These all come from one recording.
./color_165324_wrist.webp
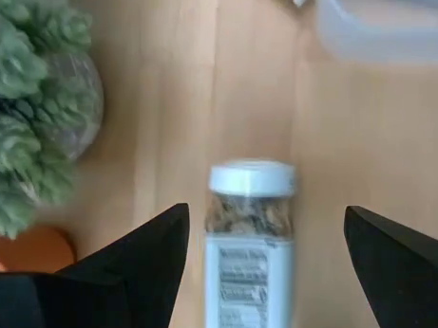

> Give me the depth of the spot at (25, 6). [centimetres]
9.7 cm.
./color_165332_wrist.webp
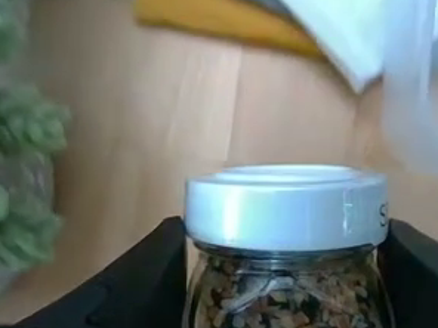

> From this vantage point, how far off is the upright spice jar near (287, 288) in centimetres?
8.0 cm.
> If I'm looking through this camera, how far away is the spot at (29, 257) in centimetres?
11.5 cm.
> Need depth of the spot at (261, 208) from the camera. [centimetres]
7.9 cm.
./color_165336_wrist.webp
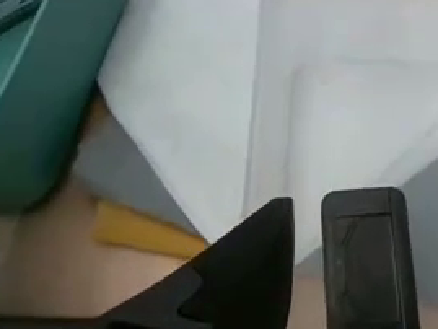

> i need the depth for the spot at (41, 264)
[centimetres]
30.9 cm.
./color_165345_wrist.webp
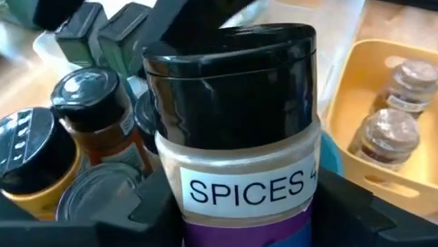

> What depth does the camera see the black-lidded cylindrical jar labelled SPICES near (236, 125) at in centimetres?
6.2 cm.
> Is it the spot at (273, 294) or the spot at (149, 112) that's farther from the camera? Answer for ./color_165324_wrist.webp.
The spot at (149, 112).
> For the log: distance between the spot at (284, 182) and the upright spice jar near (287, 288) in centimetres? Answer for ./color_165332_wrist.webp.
1.8 cm.
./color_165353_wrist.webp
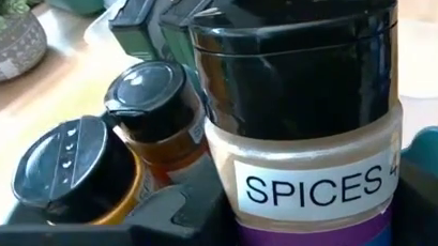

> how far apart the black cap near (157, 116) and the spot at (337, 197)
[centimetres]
12.1 cm.
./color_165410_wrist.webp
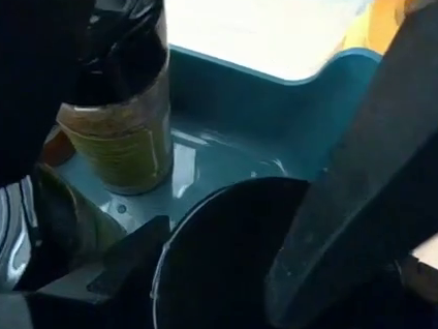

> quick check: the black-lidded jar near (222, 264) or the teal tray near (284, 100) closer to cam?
The black-lidded jar.
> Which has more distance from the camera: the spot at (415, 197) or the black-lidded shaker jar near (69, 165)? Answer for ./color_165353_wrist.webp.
The black-lidded shaker jar near (69, 165).
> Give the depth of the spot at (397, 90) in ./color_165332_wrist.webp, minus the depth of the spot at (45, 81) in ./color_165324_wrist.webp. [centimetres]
7.7 cm.
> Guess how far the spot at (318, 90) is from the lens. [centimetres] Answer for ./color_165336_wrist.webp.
30.0 cm.
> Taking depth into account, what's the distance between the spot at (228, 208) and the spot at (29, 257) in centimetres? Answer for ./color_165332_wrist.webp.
5.9 cm.
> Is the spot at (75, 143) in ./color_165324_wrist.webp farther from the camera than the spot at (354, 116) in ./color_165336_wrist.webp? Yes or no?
No.
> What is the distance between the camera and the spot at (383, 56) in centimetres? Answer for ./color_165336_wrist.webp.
29.7 cm.
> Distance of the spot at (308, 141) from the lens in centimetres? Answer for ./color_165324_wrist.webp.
17.3 cm.
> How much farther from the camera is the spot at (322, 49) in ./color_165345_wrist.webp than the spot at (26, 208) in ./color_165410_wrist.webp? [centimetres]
29.8 cm.
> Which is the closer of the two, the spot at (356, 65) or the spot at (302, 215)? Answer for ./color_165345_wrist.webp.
The spot at (302, 215).
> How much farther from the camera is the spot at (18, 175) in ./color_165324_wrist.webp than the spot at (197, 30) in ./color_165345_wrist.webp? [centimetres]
2.1 cm.
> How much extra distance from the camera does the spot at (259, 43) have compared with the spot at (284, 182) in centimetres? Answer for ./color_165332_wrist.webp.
11.4 cm.
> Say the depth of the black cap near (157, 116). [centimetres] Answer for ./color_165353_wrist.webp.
17.3 cm.
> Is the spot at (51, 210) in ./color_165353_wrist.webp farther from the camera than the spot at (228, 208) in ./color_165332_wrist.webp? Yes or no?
Yes.
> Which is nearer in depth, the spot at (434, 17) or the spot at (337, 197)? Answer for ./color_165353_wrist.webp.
The spot at (337, 197).
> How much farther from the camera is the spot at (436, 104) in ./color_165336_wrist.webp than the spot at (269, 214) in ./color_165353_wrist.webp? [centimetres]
20.9 cm.
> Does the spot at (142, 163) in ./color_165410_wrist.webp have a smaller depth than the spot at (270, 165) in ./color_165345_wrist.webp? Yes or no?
No.
